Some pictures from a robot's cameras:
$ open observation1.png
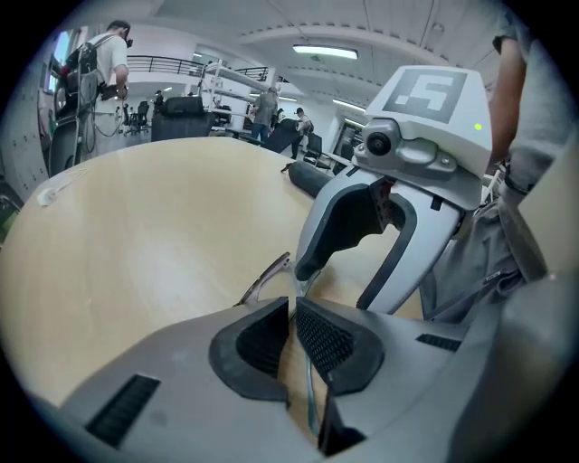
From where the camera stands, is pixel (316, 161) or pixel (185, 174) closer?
Pixel (185, 174).
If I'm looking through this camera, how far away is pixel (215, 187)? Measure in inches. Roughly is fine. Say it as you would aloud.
Nine inches.
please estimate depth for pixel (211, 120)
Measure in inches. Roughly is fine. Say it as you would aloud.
Thirty-three inches.
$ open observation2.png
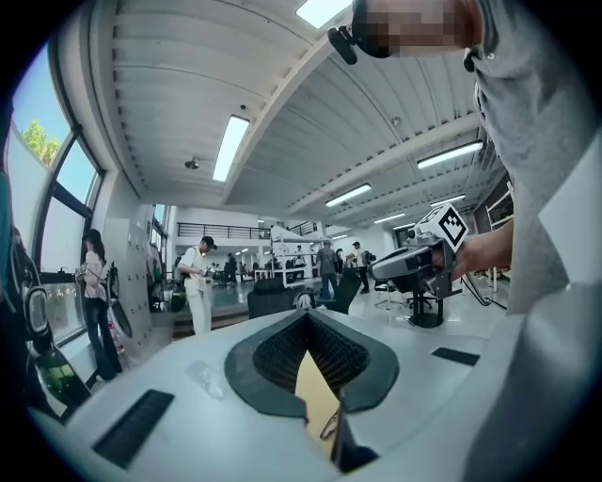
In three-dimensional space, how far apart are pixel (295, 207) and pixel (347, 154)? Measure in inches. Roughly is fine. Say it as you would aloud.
Eighty-seven inches.
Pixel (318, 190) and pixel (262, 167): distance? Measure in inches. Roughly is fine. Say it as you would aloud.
Fifty-nine inches.
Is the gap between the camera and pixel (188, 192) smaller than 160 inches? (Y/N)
Y.
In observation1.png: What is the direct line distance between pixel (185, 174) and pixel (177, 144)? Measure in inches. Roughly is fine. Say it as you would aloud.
Fourteen inches.
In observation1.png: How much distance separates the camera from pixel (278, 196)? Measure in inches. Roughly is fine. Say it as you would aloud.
Eleven inches.
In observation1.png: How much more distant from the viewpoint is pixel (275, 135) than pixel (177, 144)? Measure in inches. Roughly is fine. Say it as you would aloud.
Thirty-nine inches.
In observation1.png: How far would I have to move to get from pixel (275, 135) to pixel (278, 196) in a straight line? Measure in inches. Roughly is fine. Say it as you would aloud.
Sixty inches.
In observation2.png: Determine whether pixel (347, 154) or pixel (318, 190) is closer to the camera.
Pixel (347, 154).
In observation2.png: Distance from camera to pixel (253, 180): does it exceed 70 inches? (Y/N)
Y.
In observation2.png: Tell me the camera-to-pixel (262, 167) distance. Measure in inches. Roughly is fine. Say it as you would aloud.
Ninety-four inches.
